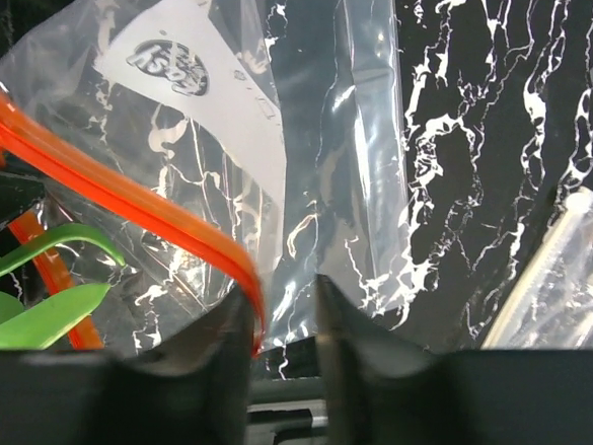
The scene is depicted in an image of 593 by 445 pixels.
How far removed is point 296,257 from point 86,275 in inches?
5.38

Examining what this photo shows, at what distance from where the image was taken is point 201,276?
0.872 ft

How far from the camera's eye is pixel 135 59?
0.704ft

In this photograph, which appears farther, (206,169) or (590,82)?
(590,82)

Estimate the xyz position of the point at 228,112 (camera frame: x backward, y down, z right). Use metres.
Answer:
(-0.237, -0.066, -0.040)

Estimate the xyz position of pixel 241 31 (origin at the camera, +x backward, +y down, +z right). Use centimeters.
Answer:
(-22.5, -10.8, -3.1)

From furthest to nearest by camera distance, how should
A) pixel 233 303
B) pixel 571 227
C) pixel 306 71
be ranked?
pixel 571 227, pixel 306 71, pixel 233 303

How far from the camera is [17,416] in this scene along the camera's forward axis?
0.099ft

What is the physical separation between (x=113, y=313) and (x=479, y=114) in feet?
0.944

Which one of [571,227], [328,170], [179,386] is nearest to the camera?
[179,386]

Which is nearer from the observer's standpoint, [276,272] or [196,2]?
[196,2]

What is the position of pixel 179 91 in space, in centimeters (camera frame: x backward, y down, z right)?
(-22.6, -7.4, -6.6)

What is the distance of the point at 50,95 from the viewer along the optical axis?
8.22 inches

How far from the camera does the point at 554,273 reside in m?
0.336

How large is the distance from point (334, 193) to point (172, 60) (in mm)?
129

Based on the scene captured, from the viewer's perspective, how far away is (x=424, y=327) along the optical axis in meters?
0.337

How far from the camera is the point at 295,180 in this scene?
26.3 centimetres

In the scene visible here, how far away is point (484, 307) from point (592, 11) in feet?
0.775

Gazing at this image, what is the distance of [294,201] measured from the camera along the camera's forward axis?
0.267 metres

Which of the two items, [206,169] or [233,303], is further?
[206,169]

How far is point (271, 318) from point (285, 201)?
0.090 m

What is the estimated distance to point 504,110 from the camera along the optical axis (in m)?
0.290

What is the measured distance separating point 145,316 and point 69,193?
9.3cm
